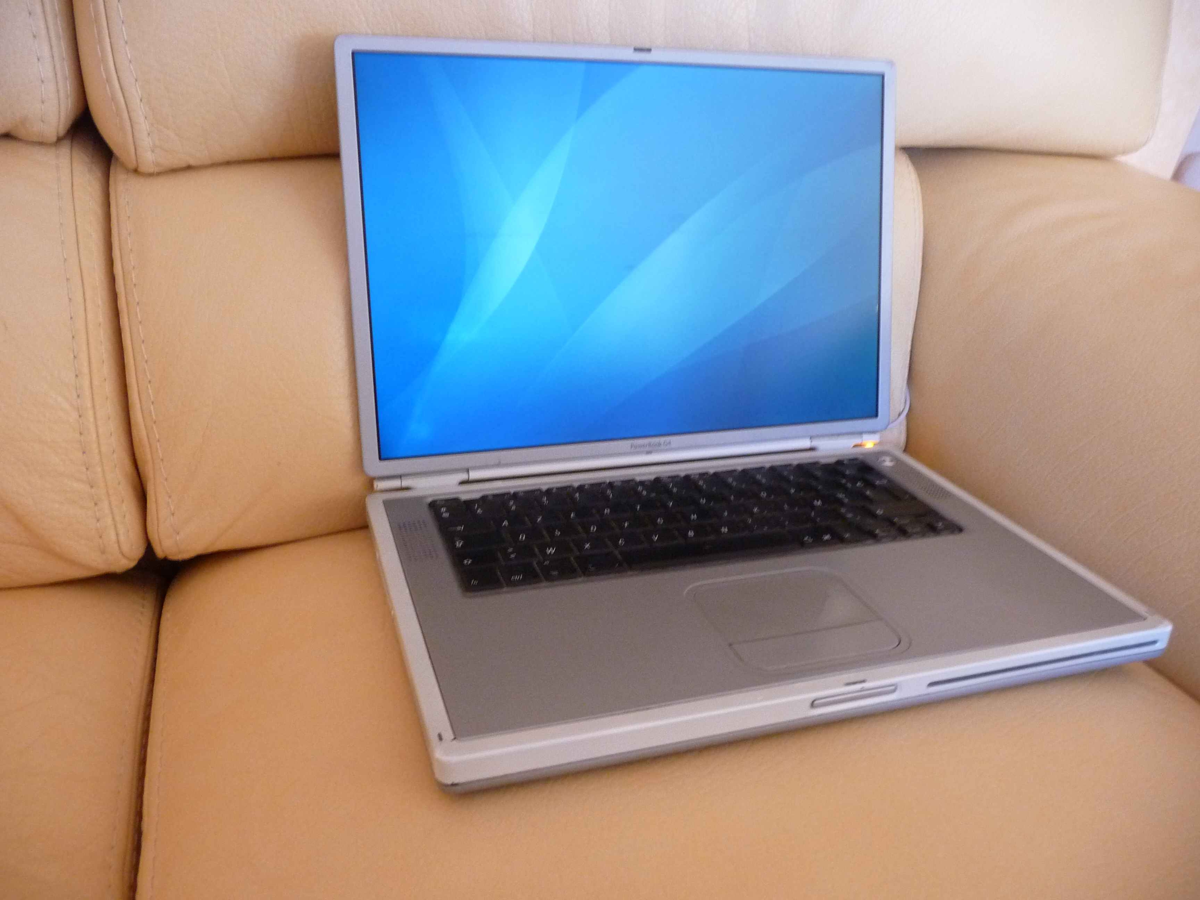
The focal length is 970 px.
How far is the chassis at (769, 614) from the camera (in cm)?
49.9
